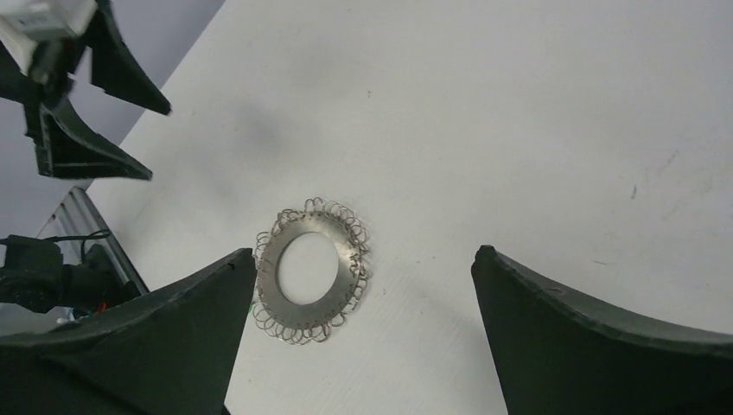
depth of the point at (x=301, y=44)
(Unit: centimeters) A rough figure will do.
about 60 centimeters
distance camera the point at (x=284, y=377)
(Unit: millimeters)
about 400 millimeters
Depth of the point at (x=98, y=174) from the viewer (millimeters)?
about 348 millimeters
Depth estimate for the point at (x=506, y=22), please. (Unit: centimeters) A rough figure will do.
about 44 centimeters
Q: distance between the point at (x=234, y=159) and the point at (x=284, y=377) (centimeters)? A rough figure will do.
about 33 centimeters
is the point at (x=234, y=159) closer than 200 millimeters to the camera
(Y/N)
N
